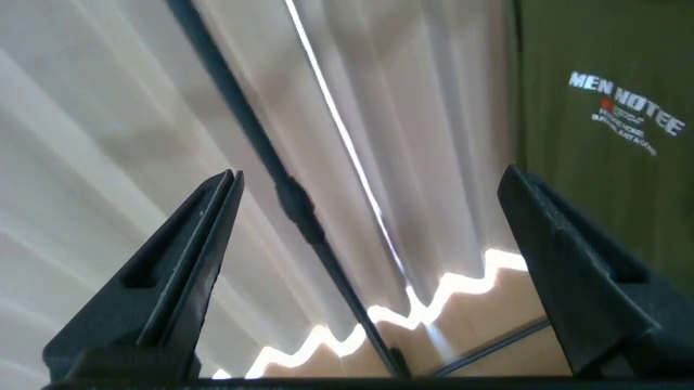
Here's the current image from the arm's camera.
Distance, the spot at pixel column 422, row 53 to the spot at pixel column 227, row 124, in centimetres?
32.9
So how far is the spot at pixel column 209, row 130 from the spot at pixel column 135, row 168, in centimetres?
13.8
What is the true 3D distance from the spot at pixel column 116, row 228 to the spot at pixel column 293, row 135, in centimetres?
35.6
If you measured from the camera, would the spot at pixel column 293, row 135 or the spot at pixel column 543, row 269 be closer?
spot at pixel column 543, row 269
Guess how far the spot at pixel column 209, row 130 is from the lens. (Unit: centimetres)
55.5
